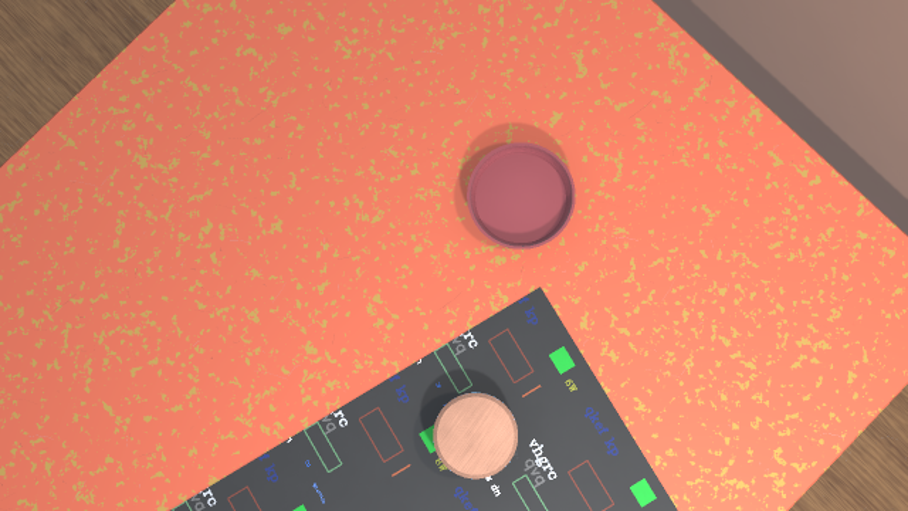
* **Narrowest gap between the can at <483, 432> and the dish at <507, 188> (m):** 0.151
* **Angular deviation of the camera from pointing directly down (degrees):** 7
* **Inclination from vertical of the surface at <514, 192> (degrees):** 90
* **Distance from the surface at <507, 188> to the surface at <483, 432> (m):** 0.256
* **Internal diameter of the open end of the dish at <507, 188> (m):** 0.107
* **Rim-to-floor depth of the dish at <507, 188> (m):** 0.016
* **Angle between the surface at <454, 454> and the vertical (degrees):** 90
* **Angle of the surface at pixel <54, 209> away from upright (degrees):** 90
